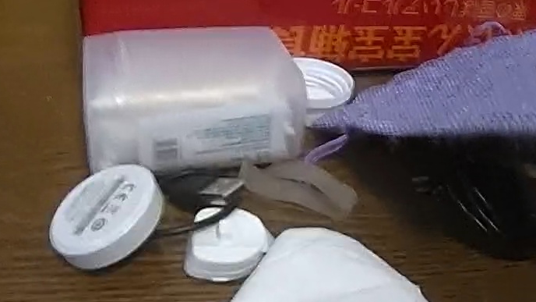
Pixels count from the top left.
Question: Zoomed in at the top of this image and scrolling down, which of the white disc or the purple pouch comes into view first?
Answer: the purple pouch

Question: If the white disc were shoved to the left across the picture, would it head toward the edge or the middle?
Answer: the edge

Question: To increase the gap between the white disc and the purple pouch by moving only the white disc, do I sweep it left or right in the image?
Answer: left

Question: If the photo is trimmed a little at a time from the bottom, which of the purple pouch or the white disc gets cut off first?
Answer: the white disc

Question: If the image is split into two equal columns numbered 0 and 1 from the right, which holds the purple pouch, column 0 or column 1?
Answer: column 0

